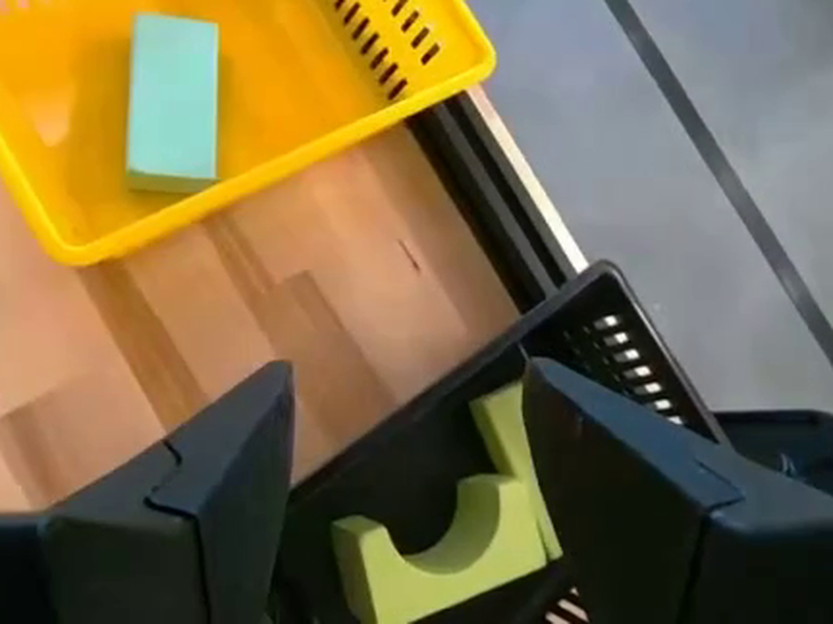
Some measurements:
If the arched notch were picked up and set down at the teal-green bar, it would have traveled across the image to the left.
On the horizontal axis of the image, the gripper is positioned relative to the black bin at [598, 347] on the left.
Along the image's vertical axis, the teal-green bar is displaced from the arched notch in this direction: up.
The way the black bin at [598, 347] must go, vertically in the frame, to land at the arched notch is down.
